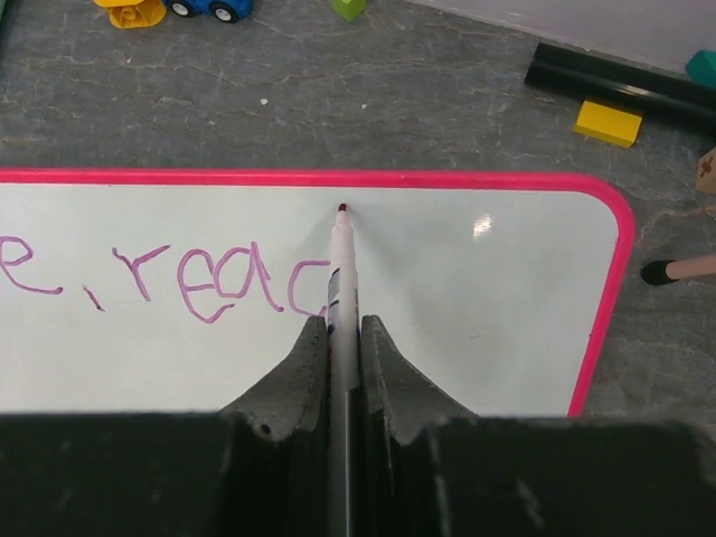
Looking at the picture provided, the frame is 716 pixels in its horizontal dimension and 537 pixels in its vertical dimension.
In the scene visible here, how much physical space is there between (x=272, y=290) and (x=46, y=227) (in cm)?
10.8

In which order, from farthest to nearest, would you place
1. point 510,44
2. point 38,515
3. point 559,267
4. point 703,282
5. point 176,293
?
point 510,44 → point 703,282 → point 176,293 → point 559,267 → point 38,515

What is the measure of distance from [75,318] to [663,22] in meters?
0.490

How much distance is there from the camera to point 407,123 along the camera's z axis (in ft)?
1.474

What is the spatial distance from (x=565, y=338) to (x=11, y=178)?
252 millimetres

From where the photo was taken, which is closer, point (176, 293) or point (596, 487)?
point (596, 487)

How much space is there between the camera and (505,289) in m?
0.202

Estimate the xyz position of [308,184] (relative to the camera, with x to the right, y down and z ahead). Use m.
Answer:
(-0.019, -0.033, 0.188)

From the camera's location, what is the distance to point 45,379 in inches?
10.84

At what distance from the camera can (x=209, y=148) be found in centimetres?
46.3

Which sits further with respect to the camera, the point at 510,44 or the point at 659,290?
the point at 510,44

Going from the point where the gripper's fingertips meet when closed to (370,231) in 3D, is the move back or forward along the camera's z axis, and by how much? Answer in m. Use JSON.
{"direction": "forward", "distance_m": 0.046}

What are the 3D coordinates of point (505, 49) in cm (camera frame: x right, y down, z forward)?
(13.9, -20.7, 45.7)

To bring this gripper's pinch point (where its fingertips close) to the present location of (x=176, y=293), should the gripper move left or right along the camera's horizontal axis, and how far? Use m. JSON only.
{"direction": "left", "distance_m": 0.083}

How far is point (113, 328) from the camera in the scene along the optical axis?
245mm

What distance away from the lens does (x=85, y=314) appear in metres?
0.243

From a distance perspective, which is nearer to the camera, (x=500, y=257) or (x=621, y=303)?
(x=500, y=257)

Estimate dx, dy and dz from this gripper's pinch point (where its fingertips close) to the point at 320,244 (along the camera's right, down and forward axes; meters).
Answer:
(-0.013, -0.028, 0.052)

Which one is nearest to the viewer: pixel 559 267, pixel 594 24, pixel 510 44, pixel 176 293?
pixel 559 267

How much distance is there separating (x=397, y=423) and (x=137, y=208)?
176mm

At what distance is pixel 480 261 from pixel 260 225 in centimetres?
9.2

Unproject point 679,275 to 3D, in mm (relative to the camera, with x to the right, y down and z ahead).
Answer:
(242, 5, 364)

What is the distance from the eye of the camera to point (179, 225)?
20.7cm

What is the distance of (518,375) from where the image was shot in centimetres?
22.7

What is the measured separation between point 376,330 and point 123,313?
165mm

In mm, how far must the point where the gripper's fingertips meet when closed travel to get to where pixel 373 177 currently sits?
63

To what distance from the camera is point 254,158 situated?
1.495ft
